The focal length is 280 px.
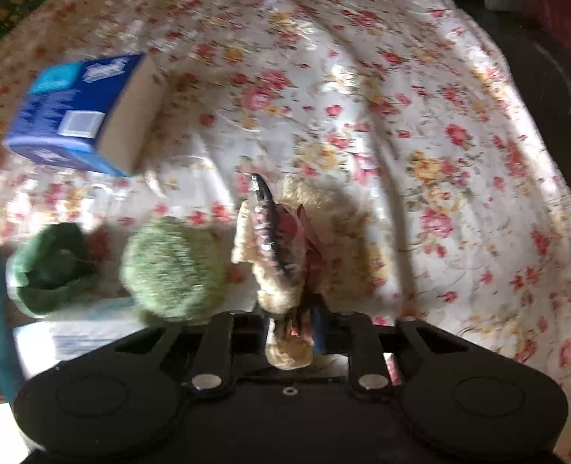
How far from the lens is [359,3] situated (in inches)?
11.23

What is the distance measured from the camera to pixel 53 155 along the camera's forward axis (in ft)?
0.581

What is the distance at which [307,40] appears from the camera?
0.243 meters

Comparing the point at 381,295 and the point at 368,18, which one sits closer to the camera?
the point at 381,295

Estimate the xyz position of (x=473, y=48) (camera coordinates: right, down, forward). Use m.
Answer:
(0.247, -0.243, 0.255)

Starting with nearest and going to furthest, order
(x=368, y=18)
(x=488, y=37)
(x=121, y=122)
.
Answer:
(x=121, y=122)
(x=368, y=18)
(x=488, y=37)

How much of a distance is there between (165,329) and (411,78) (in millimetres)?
282

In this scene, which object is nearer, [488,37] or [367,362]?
[367,362]

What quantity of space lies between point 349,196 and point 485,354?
14.0cm

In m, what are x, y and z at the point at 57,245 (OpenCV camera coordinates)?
(-0.163, 0.010, 0.155)

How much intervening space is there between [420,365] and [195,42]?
341 millimetres

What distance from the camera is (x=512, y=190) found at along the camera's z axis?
7.26 inches

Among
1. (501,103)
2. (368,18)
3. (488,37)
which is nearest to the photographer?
(501,103)

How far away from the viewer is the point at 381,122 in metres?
0.203

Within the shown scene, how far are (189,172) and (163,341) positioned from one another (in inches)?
6.14

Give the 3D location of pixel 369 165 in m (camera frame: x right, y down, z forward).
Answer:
(0.056, -0.044, 0.181)

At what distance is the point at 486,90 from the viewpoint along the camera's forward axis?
0.799 ft

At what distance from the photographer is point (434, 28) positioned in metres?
0.289

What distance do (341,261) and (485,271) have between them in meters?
0.105

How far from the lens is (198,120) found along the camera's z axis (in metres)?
0.216

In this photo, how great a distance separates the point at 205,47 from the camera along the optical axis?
0.250 m

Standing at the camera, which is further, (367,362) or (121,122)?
(121,122)

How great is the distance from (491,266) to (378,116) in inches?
5.65
